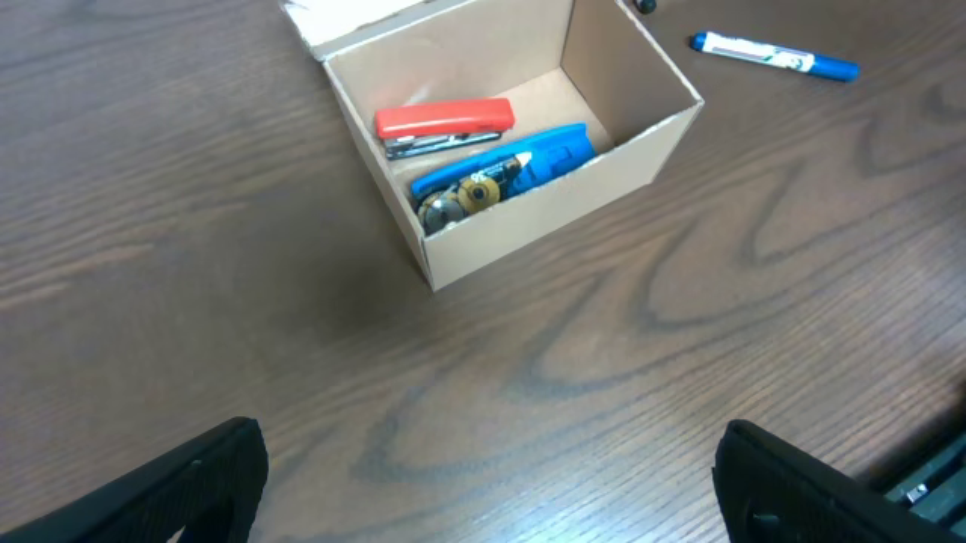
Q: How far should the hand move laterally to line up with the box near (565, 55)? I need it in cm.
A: Right by 6.4 cm.
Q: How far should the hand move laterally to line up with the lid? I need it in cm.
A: Left by 12.6 cm.
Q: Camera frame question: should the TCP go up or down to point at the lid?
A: Up.
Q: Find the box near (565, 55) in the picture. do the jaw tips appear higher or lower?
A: Lower.
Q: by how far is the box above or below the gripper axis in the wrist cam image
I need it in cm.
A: Up by 5.6 cm.
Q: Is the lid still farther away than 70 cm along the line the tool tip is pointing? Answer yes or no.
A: No.
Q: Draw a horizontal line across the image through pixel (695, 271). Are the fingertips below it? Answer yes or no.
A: Yes.
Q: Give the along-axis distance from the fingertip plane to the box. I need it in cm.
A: About 37.0 cm.
